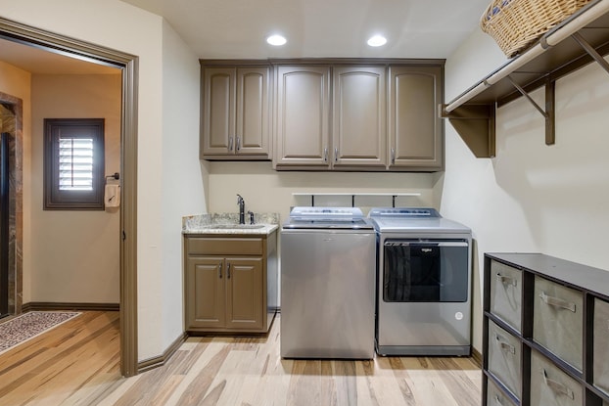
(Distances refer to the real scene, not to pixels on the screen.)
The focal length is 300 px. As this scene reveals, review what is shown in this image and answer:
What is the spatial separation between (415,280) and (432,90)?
1684 millimetres

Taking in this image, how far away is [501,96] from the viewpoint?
5.94 feet

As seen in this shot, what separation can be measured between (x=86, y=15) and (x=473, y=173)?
2.73 meters

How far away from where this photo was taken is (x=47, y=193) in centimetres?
312

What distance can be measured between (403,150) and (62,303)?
12.2 ft

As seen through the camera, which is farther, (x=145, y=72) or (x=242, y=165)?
(x=242, y=165)

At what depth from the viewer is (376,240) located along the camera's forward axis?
2.27 meters

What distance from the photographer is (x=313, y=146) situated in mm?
2744

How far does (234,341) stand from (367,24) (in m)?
2.63

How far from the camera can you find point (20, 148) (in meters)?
3.02

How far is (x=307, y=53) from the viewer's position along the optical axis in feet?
8.62

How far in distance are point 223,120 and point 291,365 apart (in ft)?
6.91

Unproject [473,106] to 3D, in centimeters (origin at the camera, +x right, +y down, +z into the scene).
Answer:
(111, -64, 199)

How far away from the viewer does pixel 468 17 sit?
6.67 ft

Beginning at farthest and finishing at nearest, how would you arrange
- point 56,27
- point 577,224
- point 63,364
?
point 63,364
point 56,27
point 577,224

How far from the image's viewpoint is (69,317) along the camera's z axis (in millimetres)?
2959

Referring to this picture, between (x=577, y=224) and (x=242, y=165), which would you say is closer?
(x=577, y=224)

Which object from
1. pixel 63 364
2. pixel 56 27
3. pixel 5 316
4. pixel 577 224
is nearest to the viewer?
pixel 577 224

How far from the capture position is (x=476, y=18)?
6.69ft

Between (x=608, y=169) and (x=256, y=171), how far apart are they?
2.53m

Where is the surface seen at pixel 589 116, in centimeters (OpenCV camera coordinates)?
(120, -36, 127)

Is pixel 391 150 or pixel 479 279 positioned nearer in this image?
pixel 479 279

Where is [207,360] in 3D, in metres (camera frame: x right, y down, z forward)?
(-0.70, 1.13, 2.20)
